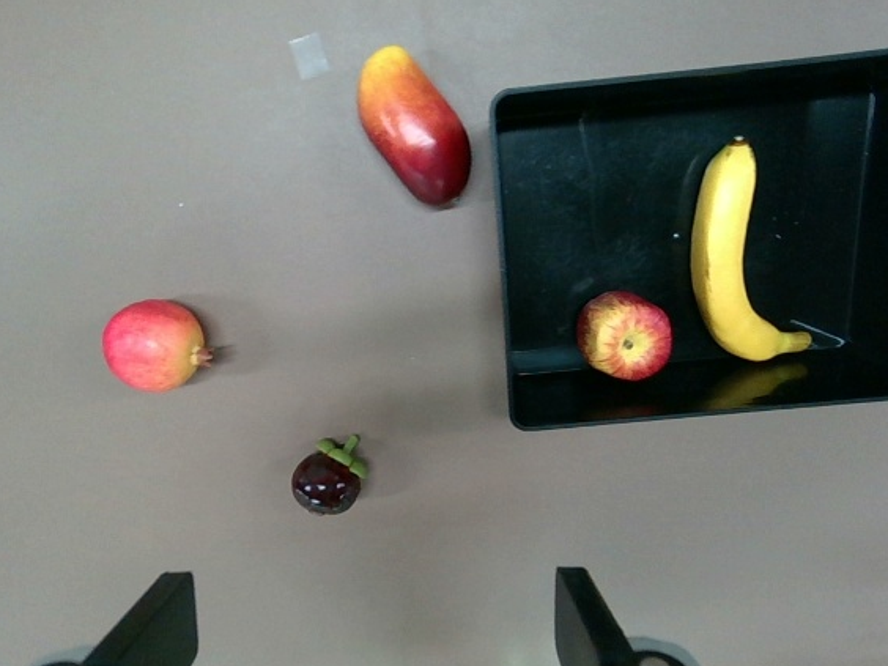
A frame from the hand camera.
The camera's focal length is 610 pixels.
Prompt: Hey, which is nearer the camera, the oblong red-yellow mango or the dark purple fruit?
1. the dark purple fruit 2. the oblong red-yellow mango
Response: 2

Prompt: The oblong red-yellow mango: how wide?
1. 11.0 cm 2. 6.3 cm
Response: 2

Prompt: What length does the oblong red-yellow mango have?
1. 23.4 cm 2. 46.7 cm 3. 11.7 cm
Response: 3

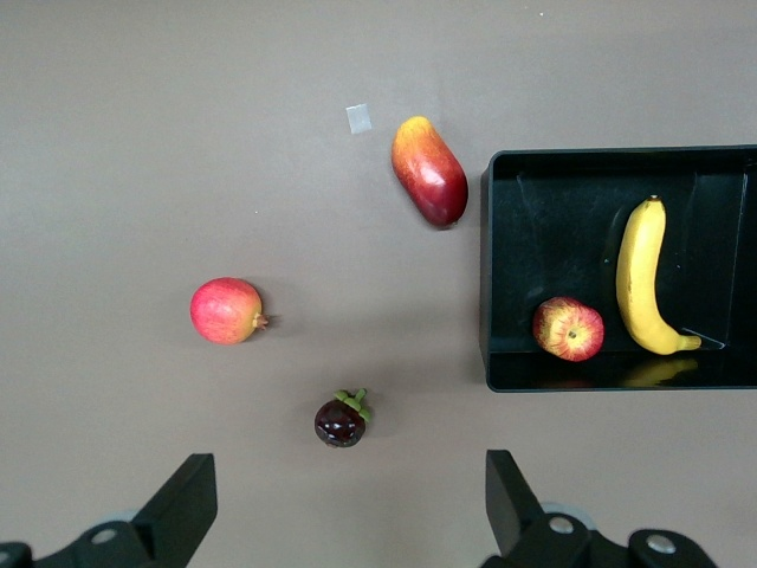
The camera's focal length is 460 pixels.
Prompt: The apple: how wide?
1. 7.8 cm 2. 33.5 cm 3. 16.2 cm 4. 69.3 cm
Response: 1

